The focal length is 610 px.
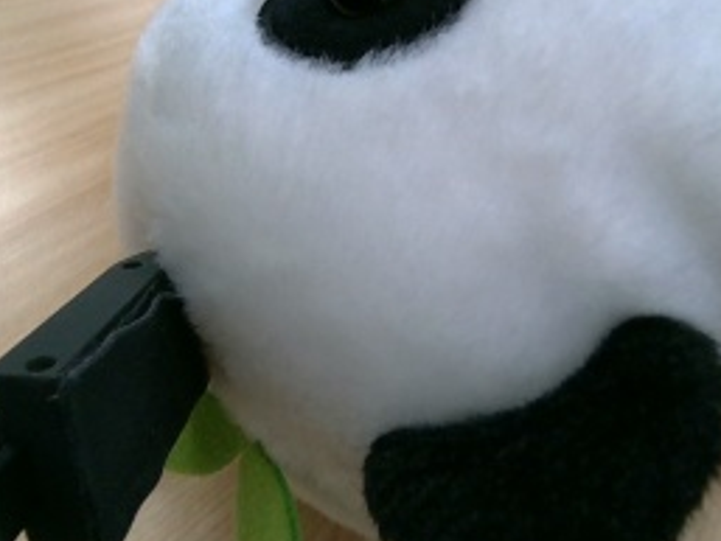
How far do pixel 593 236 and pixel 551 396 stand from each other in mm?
22

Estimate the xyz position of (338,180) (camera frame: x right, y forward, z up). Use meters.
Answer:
(-0.003, 0.081, 0.012)

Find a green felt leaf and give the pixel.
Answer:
[256, 503]

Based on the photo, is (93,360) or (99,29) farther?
(99,29)

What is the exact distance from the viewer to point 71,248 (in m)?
0.200

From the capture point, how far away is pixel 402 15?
0.083 metres

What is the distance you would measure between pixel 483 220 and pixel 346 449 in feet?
0.142

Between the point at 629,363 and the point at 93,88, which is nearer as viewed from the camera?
the point at 629,363

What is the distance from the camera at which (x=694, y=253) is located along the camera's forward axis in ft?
0.244

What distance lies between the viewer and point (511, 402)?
0.082 m

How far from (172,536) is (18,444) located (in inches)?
3.54

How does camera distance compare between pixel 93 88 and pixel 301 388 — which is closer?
pixel 301 388

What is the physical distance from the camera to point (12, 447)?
0.066 metres

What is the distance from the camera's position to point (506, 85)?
0.247ft

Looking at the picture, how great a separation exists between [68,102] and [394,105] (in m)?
0.218

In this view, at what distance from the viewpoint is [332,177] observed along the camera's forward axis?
8.2cm

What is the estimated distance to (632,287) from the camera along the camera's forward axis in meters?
0.075

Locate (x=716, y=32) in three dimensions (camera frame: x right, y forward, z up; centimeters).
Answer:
(4.2, 6.9, 2.8)
